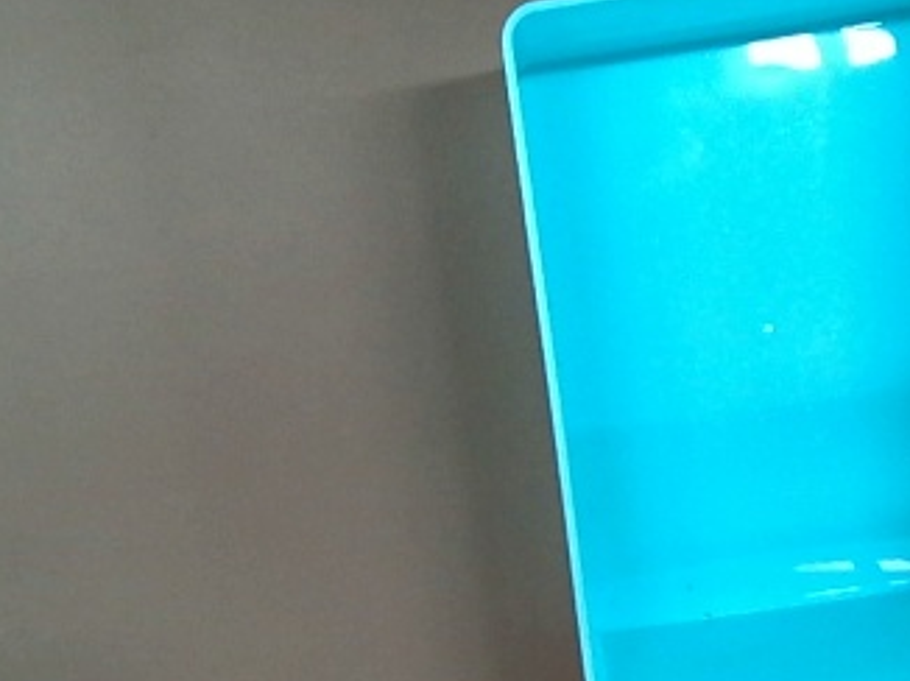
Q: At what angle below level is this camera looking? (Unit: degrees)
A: 85
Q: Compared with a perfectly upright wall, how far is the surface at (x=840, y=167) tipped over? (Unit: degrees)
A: 90
